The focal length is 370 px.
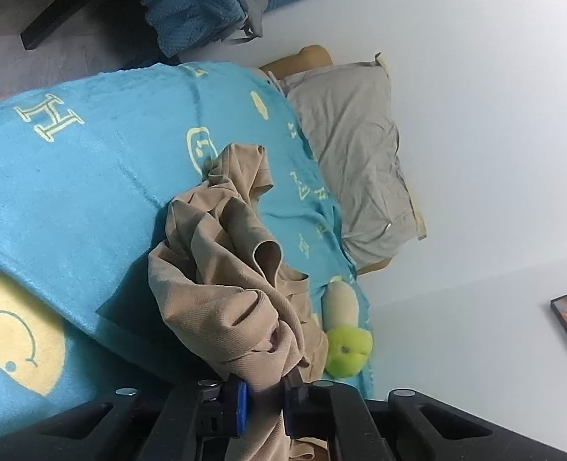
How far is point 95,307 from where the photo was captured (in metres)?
0.195

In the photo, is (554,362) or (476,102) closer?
(554,362)

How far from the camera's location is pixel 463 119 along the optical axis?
48.48 inches

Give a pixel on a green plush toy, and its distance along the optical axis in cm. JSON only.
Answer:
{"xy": [347, 345], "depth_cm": 67.3}

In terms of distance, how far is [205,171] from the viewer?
0.403 m

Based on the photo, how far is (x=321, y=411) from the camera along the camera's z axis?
9.6 centimetres

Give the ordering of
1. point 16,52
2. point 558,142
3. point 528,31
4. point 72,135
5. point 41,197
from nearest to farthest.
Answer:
point 41,197 < point 72,135 < point 16,52 < point 528,31 < point 558,142

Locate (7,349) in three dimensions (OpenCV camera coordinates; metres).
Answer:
(-0.126, 0.050, 0.130)

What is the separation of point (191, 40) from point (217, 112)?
534mm

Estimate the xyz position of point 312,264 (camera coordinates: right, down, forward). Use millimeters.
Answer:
(57, 66, 740)

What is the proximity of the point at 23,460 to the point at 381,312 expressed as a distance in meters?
1.610

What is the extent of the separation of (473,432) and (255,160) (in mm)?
371

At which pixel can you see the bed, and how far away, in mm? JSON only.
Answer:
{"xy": [12, 209], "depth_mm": 160}

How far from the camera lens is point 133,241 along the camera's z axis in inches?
9.81

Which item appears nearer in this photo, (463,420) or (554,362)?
(463,420)

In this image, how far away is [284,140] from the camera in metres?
0.837

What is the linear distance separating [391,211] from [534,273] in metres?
0.754

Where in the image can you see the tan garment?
(232, 300)

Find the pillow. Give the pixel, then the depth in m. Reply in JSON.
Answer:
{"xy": [354, 159], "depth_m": 1.118}

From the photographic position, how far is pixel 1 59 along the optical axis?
1.856 ft

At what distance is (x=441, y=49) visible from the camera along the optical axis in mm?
1146
